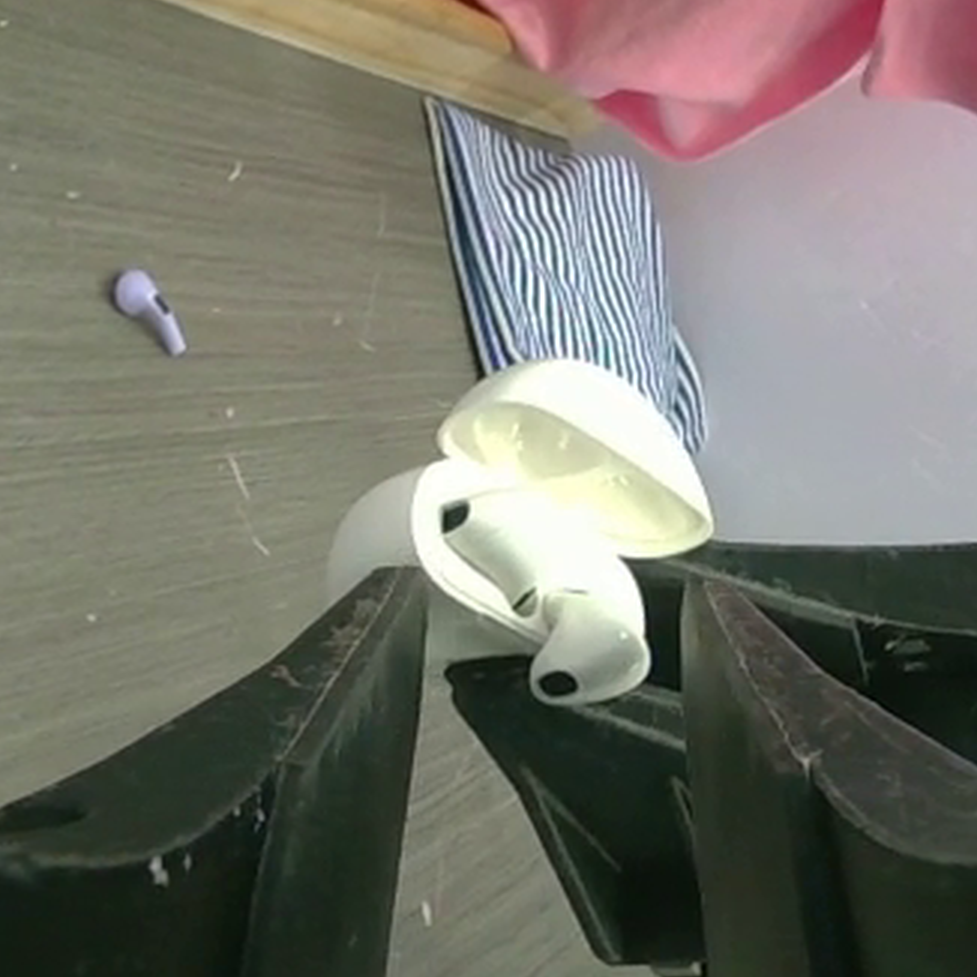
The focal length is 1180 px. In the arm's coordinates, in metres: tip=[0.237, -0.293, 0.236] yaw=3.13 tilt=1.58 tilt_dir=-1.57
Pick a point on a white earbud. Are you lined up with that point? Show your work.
White earbud: at (552, 567)
Where the gripper would land if it went straight down: (510, 613)
Offset right in the picture ≈ 0.002 m
Offset up in the picture ≈ 0.006 m
Picture right, in the arm's axes = (cos(yaw), sin(yaw)) = (cos(3.13), sin(3.13)) = (-1.000, 0.012)
Picture up, in the arm's axes = (-sin(yaw), cos(yaw)) = (-0.012, -1.000)
Move = offset right * picture right + offset up * picture up = 0.002 * (-1.000, 0.012) + 0.006 * (-0.012, -1.000) = (-0.002, -0.006) m
Target = tip + move = (0.237, -0.293) + (-0.002, -0.006) = (0.235, -0.299) m
Distance to move = sqrt((-0.002)^2 + (-0.006)^2) = 0.006 m
Lined up (within 0.02 m)? 0.006 < 0.02, so yes
